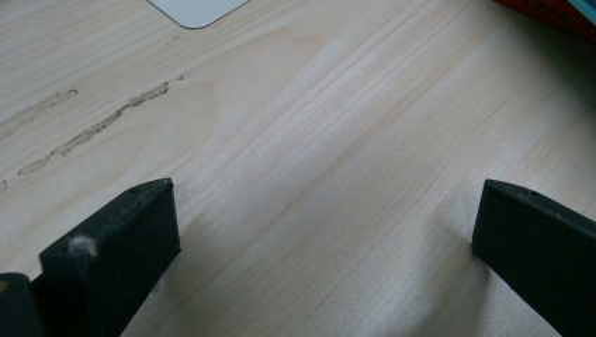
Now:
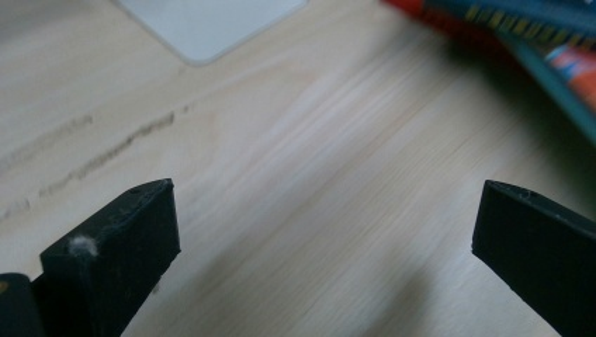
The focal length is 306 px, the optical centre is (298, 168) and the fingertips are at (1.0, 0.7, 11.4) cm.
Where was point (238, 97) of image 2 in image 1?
[239, 63]
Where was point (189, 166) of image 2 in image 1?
[185, 138]
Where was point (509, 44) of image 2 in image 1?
out of view
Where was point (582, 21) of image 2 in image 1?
out of view
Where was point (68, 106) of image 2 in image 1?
[51, 78]
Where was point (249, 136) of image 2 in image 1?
[253, 105]
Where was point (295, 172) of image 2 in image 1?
[306, 143]
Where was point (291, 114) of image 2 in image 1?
[300, 79]
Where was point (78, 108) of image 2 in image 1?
[61, 80]
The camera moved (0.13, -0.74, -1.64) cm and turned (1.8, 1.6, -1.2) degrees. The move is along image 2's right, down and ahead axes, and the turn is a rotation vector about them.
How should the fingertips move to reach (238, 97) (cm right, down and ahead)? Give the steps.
Same point in image 1: (239, 63)
Lens distortion: small
With the camera's turn undone = (239, 63) rotated by (-1.8, -1.6, 1.2) degrees = (233, 72)
Shift in y = 72 - 97 = -25 px
Pixels from centre = 72 - 168 = -96 px
Depth = (focal length · move down - pixels from centre · move ahead) / shift = (306 · (-0.74) - (-96) · (-1.64)) / (-25) = (-226.44 - 157.44) / (-25) = -383.88 / (-25) = 15.4 cm
Right of the camera = (x - centre x) · depth / focal length = (238 - 298) · 15.4 / 306 = -3.0 cm
Down from the camera = (y - centre y) · depth / focal length = (97 - 168) · 15.4 / 306 = -3.6 cm
From the fingertips = (right, down, depth) - fingertips = (-3.0, -3.6, 15.4) - (1.0, 0.7, 11.4) = (-4.0, -4.3, 4.0) cm
Would closing now pinch that exact spot? no
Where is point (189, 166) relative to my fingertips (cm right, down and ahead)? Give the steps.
Same point in image 1: (185, 138)
Lens distortion: small
With the camera's turn undone = (185, 138) rotated by (-1.8, -1.6, 1.2) degrees = (176, 145)
Shift in y = 145 - 166 = -21 px
Pixels from centre = 145 - 168 = -23 px
Depth = (focal length · move down - pixels from centre · move ahead) / shift = (306 · (-0.74) - (-23) · (-1.64)) / (-21) = (-226.44 - 37.72) / (-21) = -264.16 / (-21) = 12.6 cm
Right of the camera = (x - centre x) · depth / focal length = (189 - 298) · 12.6 / 306 = -4.5 cm
Down from the camera = (y - centre y) · depth / focal length = (166 - 168) · 12.6 / 306 = -0.1 cm
From the fingertips = (right, down, depth) - fingertips = (-4.5, -0.1, 12.6) - (1.0, 0.7, 11.4) = (-5.5, -0.8, 1.2) cm
Would closing now pinch that exact spot? no
